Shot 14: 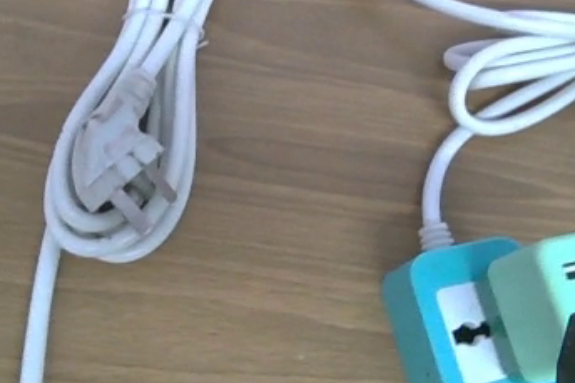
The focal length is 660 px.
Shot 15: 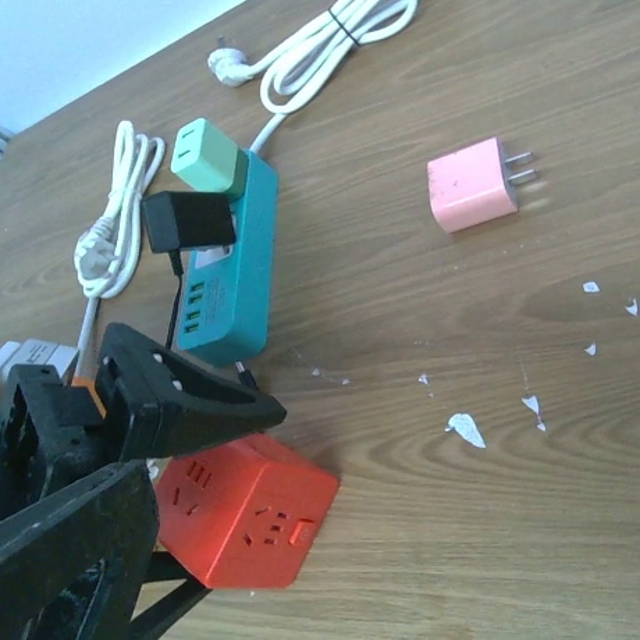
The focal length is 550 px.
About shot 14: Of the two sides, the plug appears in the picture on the left.
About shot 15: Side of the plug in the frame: right.
